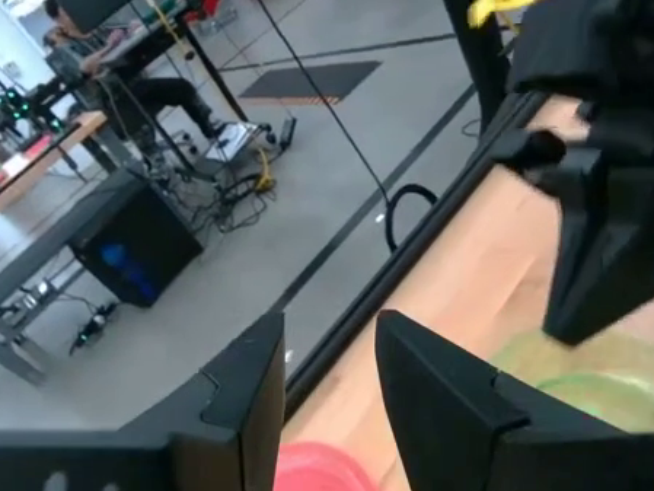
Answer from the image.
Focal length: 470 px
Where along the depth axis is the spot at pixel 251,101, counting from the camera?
about 3.75 m
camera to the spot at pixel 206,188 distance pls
about 2.92 m
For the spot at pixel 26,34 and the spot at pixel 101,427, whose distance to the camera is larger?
the spot at pixel 26,34
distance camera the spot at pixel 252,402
about 0.07 m
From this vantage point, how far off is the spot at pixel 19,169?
about 2.15 m
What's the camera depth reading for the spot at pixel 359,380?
about 0.46 m
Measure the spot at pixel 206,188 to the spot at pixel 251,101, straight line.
about 1.16 m
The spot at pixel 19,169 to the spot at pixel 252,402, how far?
about 2.59 m
